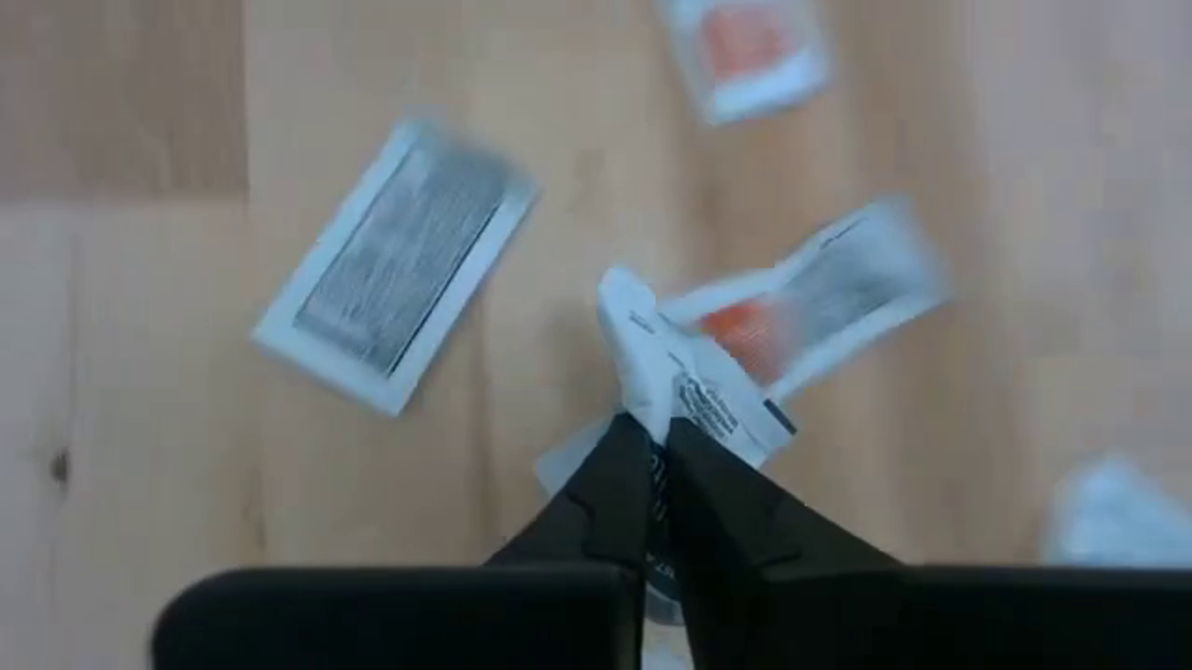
7.7 centimetres wide hole, the white packet located at (365, 308) pass or not
Yep.
I need the length of the white packet located at (365, 308). I need it in cm.
5.7 centimetres.
So how far away from us is the white packet located at (365, 308) in this picture, in cm?
12.2 centimetres.
